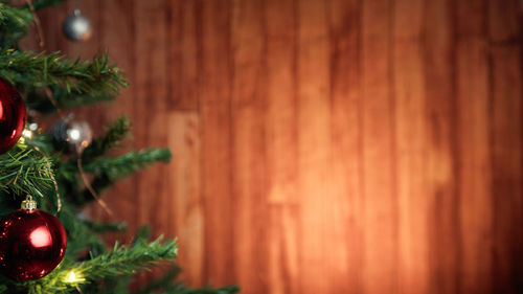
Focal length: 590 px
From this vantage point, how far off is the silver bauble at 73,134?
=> Roughly 0.88 m.
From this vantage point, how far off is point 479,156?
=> Roughly 1.29 m.
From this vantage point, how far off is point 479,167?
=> Roughly 1.29 m.
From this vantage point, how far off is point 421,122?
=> Roughly 1.30 m.
